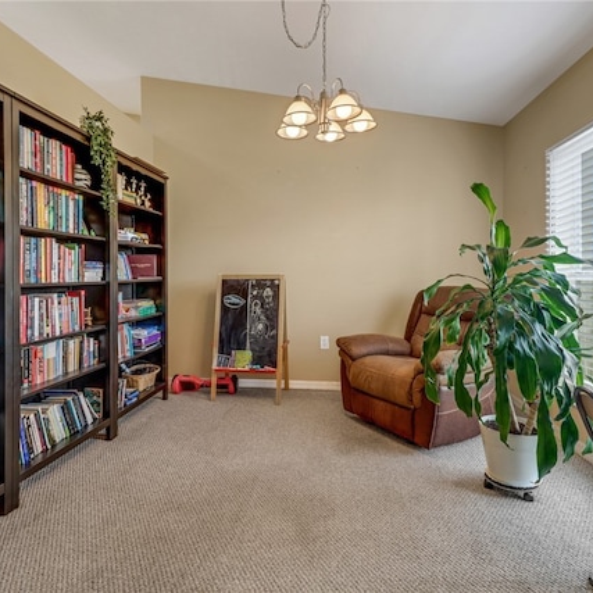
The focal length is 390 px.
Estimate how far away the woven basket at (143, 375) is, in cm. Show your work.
Opposite edges: (121, 373), (160, 373)
True size ≈ 31.4 cm
Size in pixels = 160 − 121 = 39 px
Depth = focal length × true size / size in pixels = 390 × 31.4 / 39 = 314.0 cm
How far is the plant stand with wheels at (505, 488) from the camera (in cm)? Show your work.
Opposite edges: (482, 483), (534, 493)
True size ≈ 26.1 cm
Size in pixels = √((534 − 482)² + (493 − 483)²) = 53 px
Depth = focal length × true size / size in pixels = 390 × 26.1 / 53 = 192.1 cm
